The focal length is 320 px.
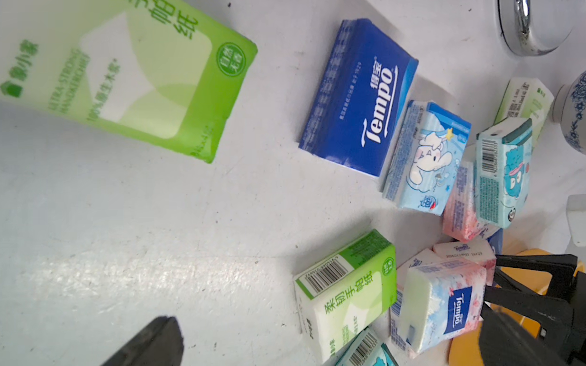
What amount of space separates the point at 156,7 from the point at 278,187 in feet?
0.360

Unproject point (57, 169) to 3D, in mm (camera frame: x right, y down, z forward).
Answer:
(-92, -6, 135)

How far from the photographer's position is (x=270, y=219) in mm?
197

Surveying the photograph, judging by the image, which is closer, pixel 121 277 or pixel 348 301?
pixel 121 277

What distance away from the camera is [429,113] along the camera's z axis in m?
0.211

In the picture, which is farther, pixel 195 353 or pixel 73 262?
pixel 195 353

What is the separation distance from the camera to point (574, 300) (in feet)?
0.818

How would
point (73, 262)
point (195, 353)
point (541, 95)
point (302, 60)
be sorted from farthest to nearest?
1. point (541, 95)
2. point (195, 353)
3. point (302, 60)
4. point (73, 262)

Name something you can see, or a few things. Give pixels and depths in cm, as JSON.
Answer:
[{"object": "green-white packet", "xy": [106, 48], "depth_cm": 10.4}]

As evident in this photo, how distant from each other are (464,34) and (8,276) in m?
0.306

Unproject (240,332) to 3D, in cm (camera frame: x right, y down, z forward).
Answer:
(-3.1, 8.6, 21.3)

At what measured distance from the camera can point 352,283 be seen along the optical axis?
0.214m

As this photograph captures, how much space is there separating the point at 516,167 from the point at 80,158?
27.8 cm

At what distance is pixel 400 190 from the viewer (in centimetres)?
22.6

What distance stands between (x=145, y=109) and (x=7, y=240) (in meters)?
0.074

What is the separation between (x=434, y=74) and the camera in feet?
0.768

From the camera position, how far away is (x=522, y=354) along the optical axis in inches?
2.91

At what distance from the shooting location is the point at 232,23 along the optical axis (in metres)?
0.147
